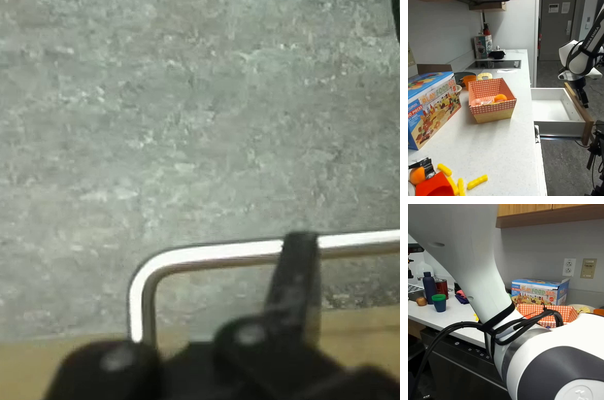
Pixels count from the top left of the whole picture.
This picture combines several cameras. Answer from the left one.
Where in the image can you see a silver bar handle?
(391, 241)

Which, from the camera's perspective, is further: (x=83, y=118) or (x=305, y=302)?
(x=83, y=118)

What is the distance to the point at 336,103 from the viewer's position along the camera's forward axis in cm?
94.1

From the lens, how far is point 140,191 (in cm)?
99.1

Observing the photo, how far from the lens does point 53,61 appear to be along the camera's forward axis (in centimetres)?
102.8

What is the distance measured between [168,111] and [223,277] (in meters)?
0.221

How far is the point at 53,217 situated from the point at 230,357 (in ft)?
3.015

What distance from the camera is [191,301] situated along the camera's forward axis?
96.6 cm

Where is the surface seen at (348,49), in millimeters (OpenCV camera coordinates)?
(185, -192, 941)

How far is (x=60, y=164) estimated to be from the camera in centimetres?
101.7

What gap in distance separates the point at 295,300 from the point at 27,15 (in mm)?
974

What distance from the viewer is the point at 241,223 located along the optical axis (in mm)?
960

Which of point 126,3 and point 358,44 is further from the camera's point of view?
point 126,3

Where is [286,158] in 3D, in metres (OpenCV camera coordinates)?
(0.107, -0.052, 0.952)

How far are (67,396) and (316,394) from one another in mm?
34

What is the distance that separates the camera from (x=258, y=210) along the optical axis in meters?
0.957

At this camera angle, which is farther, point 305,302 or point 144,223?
point 144,223

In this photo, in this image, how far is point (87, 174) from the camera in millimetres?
1008
